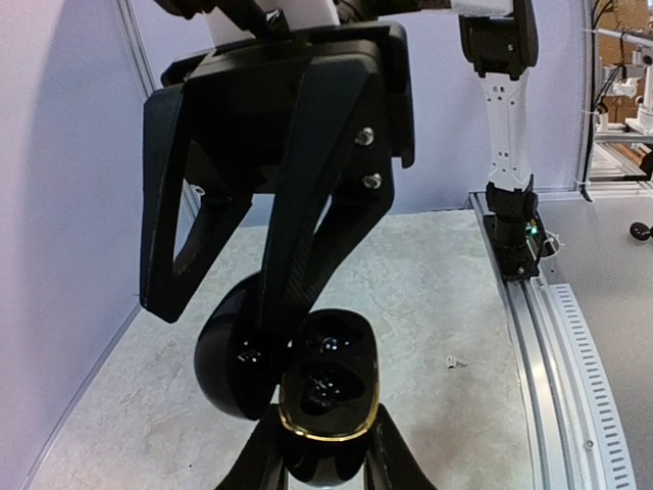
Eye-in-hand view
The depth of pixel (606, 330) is 38 cm.
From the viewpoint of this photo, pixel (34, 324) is 45 cm away.
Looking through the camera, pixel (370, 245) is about 70 cm away.
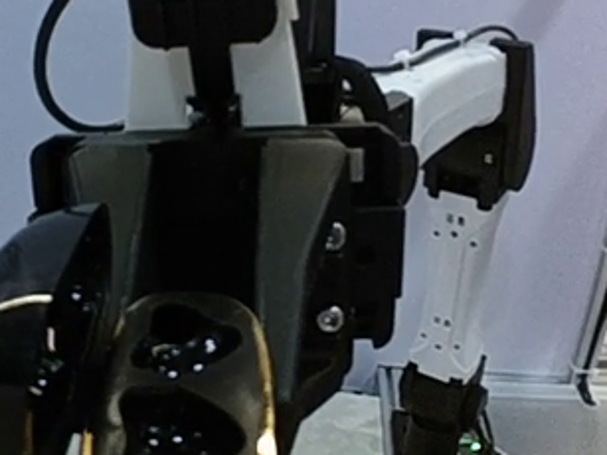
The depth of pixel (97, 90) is 82 cm.
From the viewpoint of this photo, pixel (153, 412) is 8 cm away.
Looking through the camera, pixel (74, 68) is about 81 cm away.
